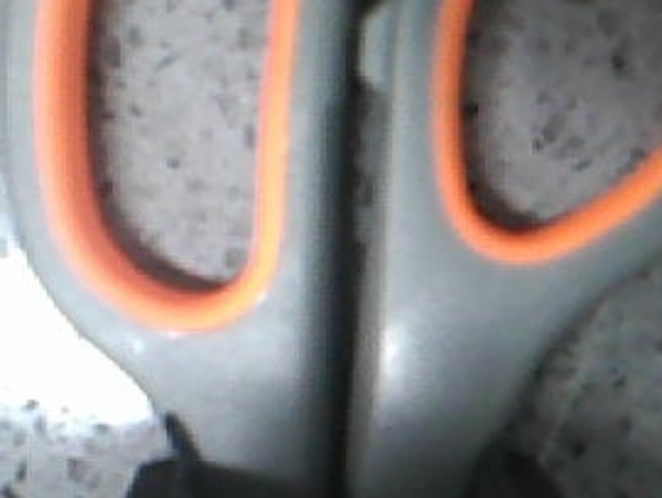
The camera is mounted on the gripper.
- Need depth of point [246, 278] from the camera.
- That's 0.111 m.
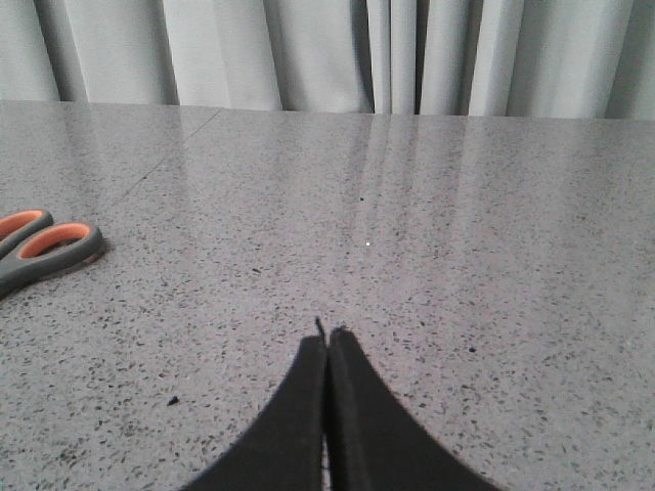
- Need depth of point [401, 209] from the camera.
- That's 0.367 m.
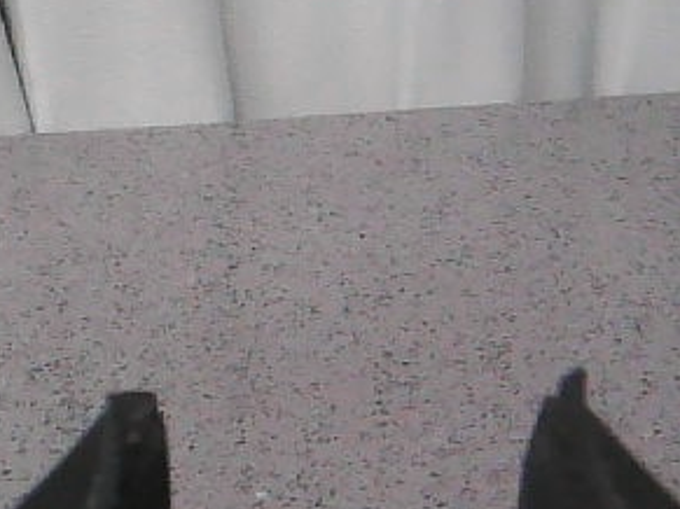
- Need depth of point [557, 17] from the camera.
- That's 0.617 m.
